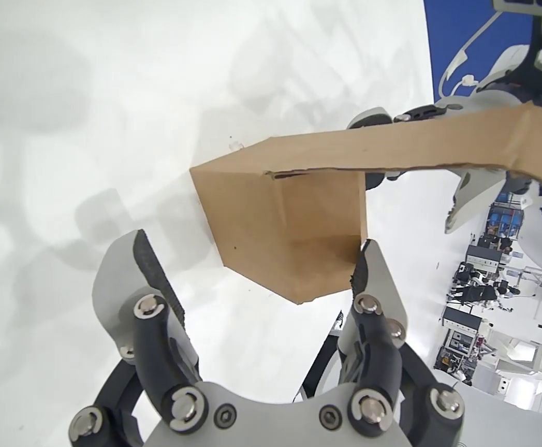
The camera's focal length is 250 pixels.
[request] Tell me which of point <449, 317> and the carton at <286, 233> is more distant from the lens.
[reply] Point <449, 317>.
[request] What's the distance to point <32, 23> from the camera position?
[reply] 104mm.
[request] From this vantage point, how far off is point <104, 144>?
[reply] 131mm.
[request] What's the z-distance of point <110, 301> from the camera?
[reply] 77mm.
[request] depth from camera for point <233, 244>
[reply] 163mm.
